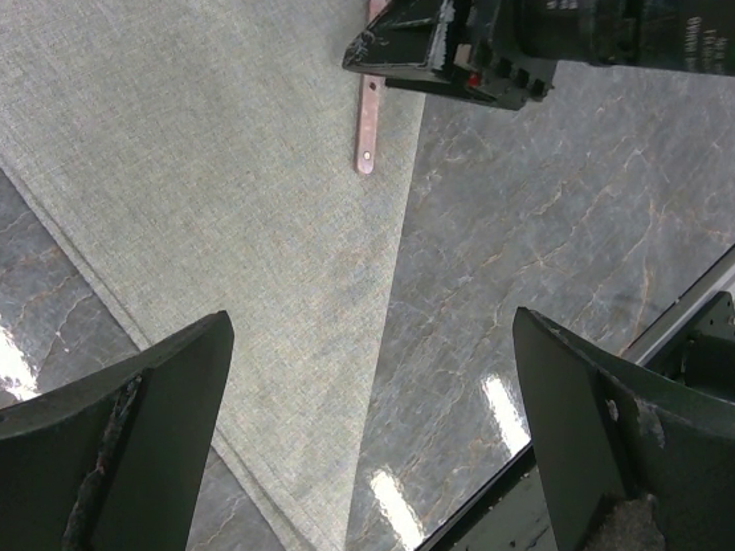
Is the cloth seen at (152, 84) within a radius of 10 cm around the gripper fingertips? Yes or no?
No.

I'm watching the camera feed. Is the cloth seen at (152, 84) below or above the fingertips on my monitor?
Above.

